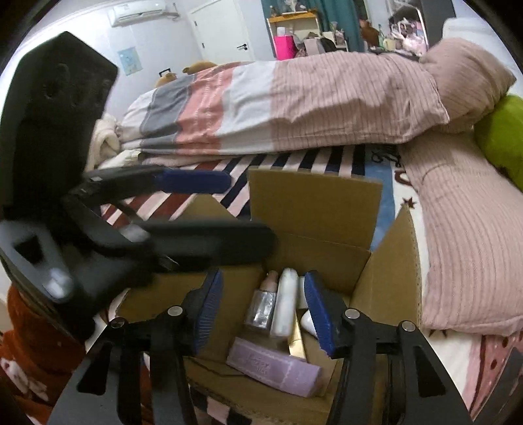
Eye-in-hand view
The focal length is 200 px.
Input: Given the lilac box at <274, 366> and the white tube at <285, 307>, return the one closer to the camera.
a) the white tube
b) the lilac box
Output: b) the lilac box
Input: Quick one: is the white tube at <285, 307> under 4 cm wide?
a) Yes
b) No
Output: a) Yes
